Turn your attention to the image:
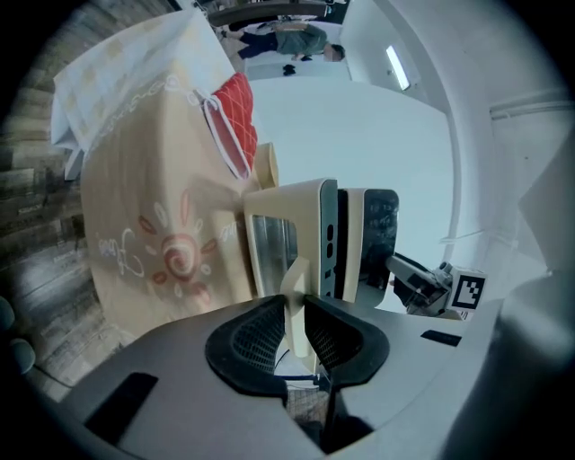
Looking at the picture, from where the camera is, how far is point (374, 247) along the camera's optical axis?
0.215 metres

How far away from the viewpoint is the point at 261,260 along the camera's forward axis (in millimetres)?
215

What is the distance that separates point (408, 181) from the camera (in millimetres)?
655

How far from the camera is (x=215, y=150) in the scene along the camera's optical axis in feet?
0.487

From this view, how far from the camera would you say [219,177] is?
0.538 feet

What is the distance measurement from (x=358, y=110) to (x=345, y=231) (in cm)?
81.5

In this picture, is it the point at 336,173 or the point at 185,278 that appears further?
the point at 336,173

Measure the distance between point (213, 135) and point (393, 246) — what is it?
333 millimetres

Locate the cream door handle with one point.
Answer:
[295, 287]

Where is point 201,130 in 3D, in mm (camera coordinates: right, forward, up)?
(-99, 116, 110)

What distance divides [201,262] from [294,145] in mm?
700

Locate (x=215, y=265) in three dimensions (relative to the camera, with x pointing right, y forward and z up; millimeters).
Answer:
(-90, 146, -44)

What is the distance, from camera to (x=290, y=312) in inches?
3.93

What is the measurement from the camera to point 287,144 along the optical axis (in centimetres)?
63.3

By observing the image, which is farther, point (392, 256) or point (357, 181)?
point (357, 181)

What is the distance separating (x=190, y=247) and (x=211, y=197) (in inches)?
2.62

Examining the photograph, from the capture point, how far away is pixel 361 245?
0.696 ft

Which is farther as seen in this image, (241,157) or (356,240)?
(356,240)
